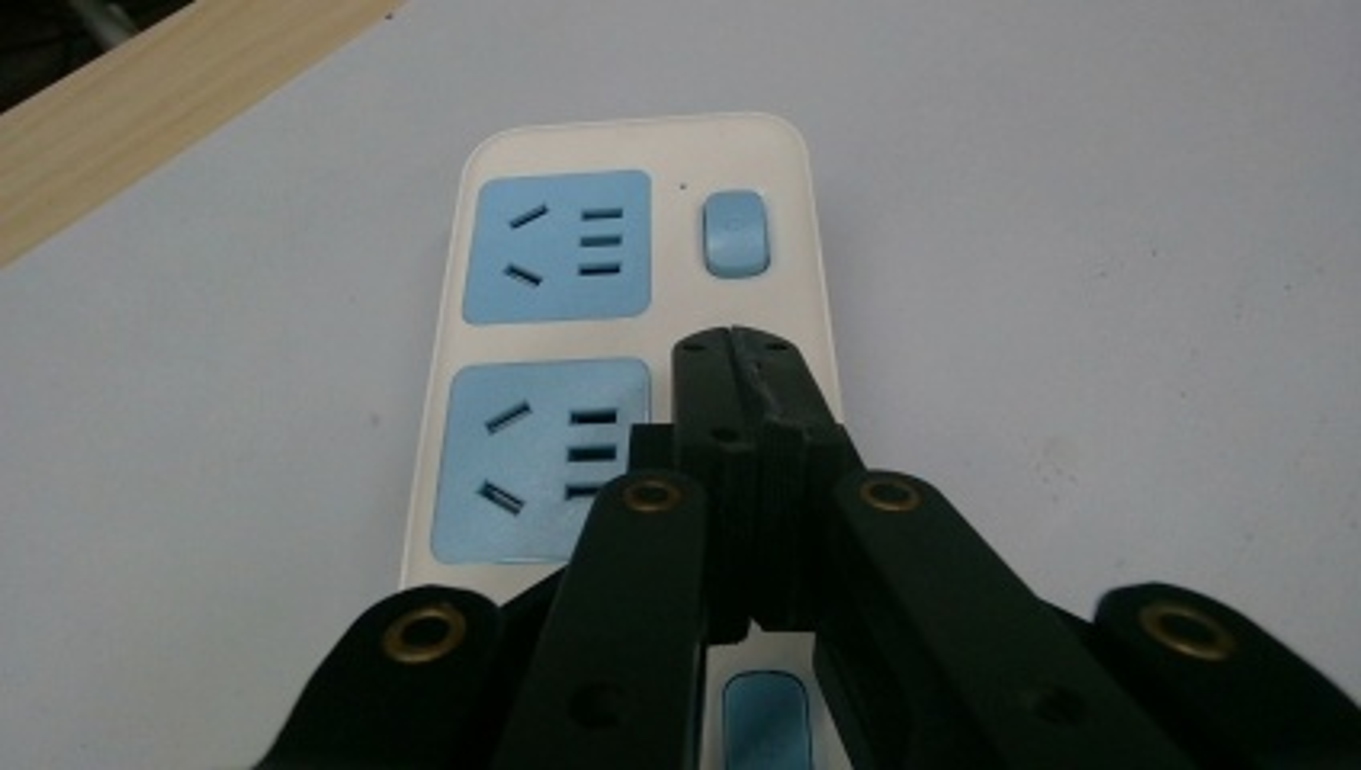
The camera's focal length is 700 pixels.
Prompt: If the camera's axes are x forward, y right, z down, what are the coordinates of the power strip relative to the camera, in inches?
Response: 5.1, -0.3, -1.1

Prompt: Tell me the x, y and z of the blue switch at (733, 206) as seen from the camera, in inches, with x forward, y right, z down.
Response: 5.1, 0.4, -1.3

